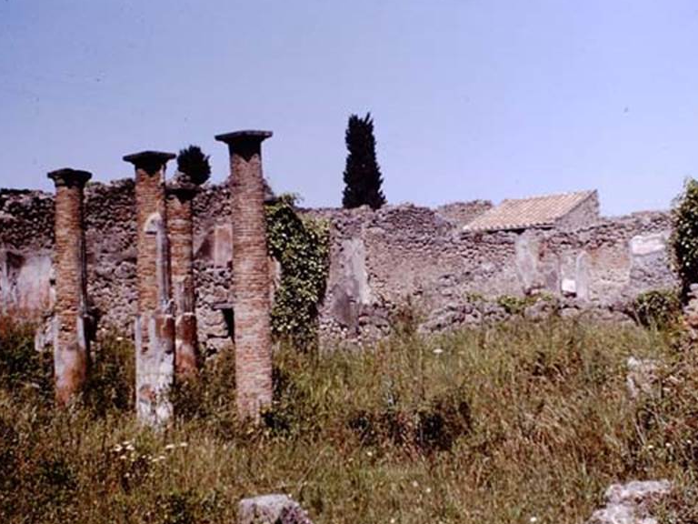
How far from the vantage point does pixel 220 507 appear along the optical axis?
719 cm

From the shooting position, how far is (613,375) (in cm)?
926

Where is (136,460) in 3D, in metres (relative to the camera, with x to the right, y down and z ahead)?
(-1.99, 1.87, 8.17)

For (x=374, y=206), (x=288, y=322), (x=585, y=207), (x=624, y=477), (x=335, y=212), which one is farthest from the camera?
(x=374, y=206)

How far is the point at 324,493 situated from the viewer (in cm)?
771

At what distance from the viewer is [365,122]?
133ft

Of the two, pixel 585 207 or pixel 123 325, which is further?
pixel 585 207

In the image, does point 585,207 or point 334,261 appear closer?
point 334,261

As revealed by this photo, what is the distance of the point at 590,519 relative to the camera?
6272mm

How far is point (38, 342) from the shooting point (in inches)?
555

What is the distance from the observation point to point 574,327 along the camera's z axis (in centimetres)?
1214

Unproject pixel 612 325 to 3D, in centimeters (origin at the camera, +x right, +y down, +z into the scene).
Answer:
(412, 99, 1330)

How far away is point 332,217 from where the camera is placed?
67.7 ft

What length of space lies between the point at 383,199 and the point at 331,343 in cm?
2412

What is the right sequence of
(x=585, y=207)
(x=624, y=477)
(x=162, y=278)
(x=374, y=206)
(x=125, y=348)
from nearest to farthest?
(x=624, y=477) < (x=162, y=278) < (x=125, y=348) < (x=585, y=207) < (x=374, y=206)

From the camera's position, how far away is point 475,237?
25294 millimetres

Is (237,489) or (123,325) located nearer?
(237,489)

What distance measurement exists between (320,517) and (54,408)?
438cm

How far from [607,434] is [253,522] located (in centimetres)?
334

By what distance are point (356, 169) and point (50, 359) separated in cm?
2905

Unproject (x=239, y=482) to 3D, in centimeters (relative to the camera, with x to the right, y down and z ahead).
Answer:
(-100, 201, 787)

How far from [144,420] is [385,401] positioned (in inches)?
107

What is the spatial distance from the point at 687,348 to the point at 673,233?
5402 mm
